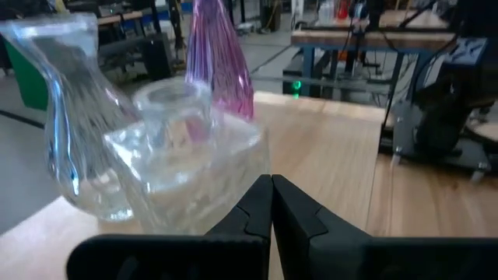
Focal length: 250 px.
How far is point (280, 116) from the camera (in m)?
0.26
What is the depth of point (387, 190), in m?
0.36
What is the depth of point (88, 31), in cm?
12.0
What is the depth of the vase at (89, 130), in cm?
13.1
